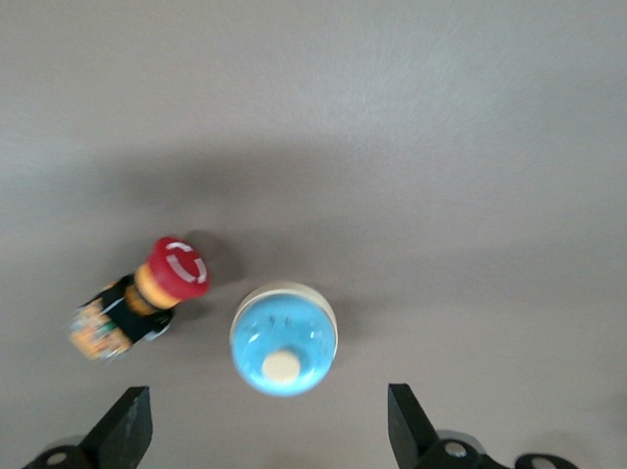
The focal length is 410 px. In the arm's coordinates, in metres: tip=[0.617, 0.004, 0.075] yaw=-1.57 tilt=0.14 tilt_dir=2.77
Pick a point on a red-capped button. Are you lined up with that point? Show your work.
Red-capped button: pixel (175, 264)
Going straight down, the gripper lands at: (278, 337)
Error right in the image ≈ -0.054 m
Error up in the image ≈ 0.037 m
Image right, in the arm's axes = (cos(yaw), sin(yaw)) = (cos(-1.57), sin(-1.57)) = (0.001, -1.000)
Image up, in the arm's axes = (-sin(yaw), cos(yaw)) = (1.000, 0.001)
Move = error right * image right + error up * image up = -0.054 * (0.001, -1.000) + 0.037 * (1.000, 0.001) = (0.037, 0.054) m
New position = tip + move = (0.617, 0.004) + (0.037, 0.054) = (0.654, 0.058) m
Length of the move = sqrt(0.037^2 + 0.054^2) = 0.065 m
Lined up (within 0.02 m)? 0.065 >= 0.02, so no
